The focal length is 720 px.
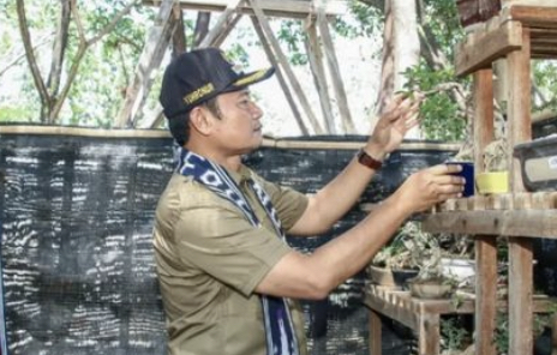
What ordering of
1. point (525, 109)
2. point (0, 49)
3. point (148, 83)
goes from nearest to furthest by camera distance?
point (525, 109) → point (148, 83) → point (0, 49)

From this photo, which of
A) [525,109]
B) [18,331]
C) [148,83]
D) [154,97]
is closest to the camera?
[525,109]

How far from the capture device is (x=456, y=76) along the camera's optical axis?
2.19 meters

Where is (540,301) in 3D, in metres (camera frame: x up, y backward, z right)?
(-0.40, -2.34, 0.85)

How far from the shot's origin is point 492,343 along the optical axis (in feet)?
6.69

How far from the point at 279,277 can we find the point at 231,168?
44 cm

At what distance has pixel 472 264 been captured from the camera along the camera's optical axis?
8.77ft

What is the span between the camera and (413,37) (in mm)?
5222

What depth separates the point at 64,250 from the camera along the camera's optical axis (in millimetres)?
2964

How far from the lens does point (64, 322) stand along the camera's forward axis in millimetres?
2948

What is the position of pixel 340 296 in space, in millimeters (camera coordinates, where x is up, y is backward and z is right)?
(-526, -3162, 272)

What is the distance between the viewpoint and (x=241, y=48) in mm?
11049

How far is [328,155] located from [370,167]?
87 centimetres

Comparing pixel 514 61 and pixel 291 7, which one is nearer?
pixel 514 61

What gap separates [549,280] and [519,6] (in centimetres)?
138

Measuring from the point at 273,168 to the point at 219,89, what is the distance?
1.23 m

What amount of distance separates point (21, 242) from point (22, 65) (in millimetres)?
10284

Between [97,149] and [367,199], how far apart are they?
1.19m

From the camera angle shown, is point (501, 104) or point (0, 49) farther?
point (0, 49)

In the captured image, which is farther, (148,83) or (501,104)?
(148,83)

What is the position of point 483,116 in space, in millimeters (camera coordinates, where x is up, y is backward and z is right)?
(174, -2093, 591)

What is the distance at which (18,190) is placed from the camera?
9.69 feet

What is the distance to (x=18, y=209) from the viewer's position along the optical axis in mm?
2948
